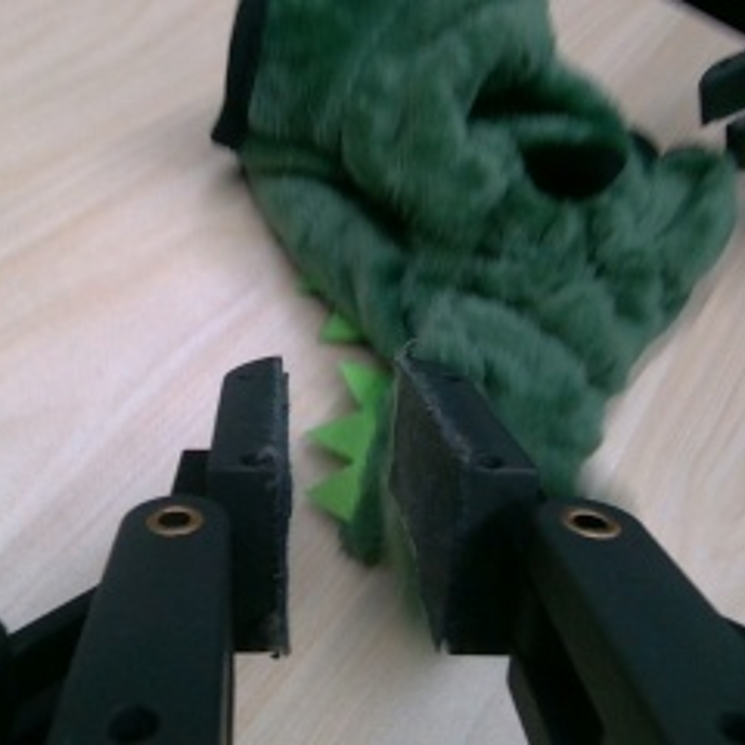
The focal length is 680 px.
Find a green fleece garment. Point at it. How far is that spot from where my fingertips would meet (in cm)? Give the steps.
Where the fingertips would meet: pixel (340, 417), depth: about 11.4 cm
Green fleece garment: pixel (488, 225), depth: about 19.5 cm
Forward = object depth - fingertip depth = 19.5 - 11.4 = 8.1 cm
Right of the fingertips: about 5.0 cm
Down from the fingertips: about -5.0 cm
Distance = sqrt(forward^2 + right^2 + down^2) = sqrt(8.1^2 + 5.0^2 + (-5.0)^2) = 10.8 cm
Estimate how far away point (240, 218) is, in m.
0.23
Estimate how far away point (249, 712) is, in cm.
15.5
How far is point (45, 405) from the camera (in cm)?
18.5
